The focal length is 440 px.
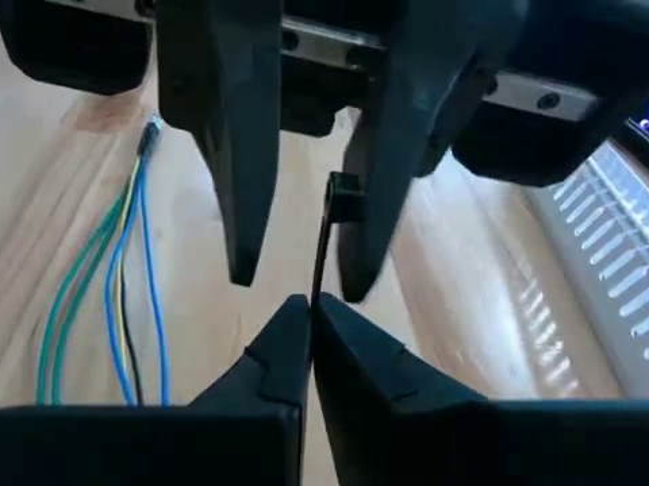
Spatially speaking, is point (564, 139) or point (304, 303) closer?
point (304, 303)

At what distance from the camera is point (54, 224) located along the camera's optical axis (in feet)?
0.739

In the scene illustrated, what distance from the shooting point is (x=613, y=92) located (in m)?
0.134

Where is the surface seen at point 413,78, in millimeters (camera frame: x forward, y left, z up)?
(89, -17, 33)

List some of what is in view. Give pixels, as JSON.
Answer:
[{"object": "ziptie", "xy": [322, 257]}, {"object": "cables", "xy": [145, 232]}]

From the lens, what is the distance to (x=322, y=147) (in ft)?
1.172

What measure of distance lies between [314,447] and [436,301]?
11.7 centimetres

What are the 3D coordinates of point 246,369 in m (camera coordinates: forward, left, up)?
(0.066, 0.012, -0.019)

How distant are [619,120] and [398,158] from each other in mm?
95

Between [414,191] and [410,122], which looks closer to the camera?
[410,122]

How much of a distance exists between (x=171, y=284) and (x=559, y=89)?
18.1 centimetres

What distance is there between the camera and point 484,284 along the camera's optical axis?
28.4 cm

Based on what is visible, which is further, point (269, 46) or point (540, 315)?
point (540, 315)

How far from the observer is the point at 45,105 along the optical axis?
303 millimetres

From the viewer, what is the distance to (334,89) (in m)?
0.137

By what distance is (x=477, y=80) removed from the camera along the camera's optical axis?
11.5 cm

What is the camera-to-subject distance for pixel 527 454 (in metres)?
0.037

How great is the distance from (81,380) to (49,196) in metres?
0.124
